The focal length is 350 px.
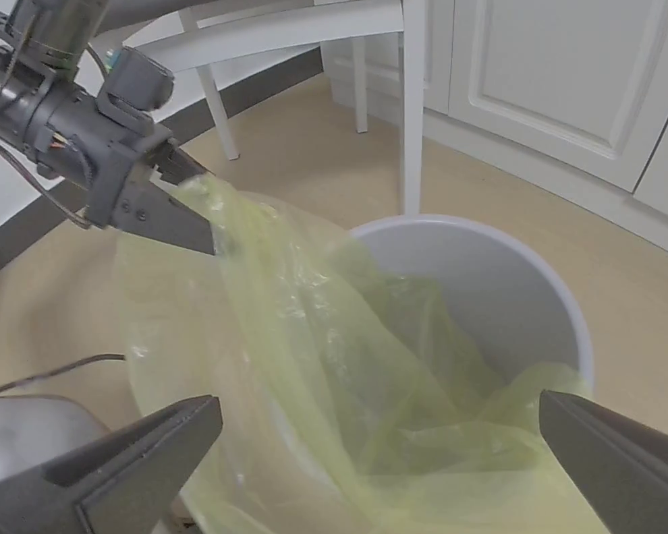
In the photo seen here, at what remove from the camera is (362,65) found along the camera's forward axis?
688mm

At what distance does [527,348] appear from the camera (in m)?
0.273

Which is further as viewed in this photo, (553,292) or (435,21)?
(435,21)

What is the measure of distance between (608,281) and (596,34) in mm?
394

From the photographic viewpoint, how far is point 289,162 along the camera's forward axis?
0.788m

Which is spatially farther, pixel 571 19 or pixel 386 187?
pixel 386 187

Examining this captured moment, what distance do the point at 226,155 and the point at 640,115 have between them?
2.881 feet

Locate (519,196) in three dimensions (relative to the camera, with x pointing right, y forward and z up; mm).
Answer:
(365, 623, 135)

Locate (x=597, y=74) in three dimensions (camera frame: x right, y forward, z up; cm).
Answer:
(40.0, 39.4, 28.8)

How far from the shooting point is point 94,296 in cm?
61.7

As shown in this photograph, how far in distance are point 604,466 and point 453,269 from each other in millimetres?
267

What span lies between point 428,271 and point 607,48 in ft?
1.451

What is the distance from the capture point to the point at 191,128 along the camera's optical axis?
918 mm

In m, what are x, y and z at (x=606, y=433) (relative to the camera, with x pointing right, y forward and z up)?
(0.058, 0.060, -0.039)

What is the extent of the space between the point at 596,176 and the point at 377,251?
491 mm

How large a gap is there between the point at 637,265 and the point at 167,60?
0.756m

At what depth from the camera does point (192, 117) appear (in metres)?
0.903

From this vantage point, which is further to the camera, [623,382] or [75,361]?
[75,361]

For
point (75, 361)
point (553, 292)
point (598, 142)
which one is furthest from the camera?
point (75, 361)

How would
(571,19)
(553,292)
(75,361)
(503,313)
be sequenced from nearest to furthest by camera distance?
(553,292) → (503,313) → (571,19) → (75,361)

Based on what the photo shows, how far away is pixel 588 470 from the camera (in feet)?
0.212

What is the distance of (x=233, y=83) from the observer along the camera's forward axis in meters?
0.919

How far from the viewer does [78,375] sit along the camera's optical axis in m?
0.514
